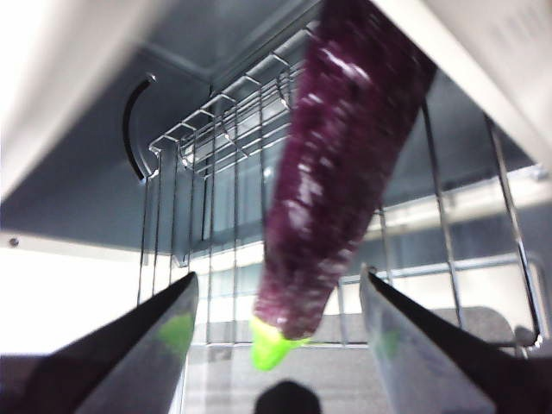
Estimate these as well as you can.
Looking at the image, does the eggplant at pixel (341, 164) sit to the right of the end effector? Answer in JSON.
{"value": true}
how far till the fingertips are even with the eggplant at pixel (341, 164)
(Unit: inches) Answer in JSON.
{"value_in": 0.5}
